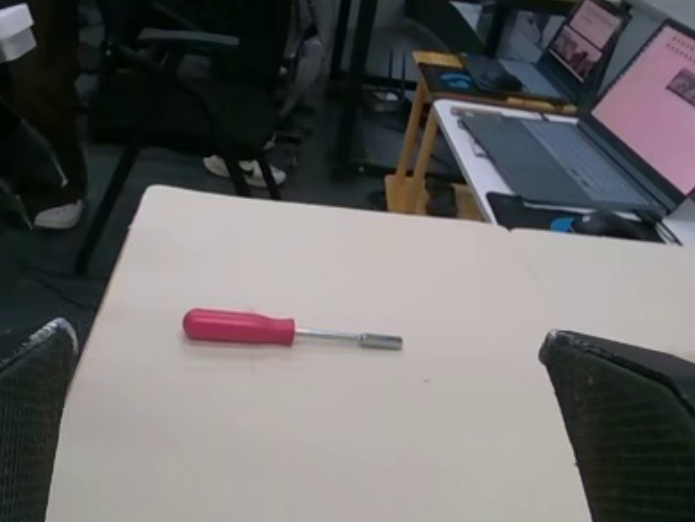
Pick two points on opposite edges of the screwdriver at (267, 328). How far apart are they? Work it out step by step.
Physical size: about 17.5 cm
Edges: (183, 323), (400, 338)
Size in pixels = sqrt((400 - 183)^2 + (338 - 323)^2) = 218 px
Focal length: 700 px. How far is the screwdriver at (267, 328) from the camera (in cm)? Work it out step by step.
Distance = focal length * physical size / size in pixels = 700 * 17.5 / 218 = 56.2 cm
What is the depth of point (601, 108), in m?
1.28
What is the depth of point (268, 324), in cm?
55.4
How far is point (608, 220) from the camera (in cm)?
94.8
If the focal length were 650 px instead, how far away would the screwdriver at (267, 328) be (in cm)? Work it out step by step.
Distance = focal length * physical size / size in pixels = 650 * 17.5 / 218 = 52.2 cm
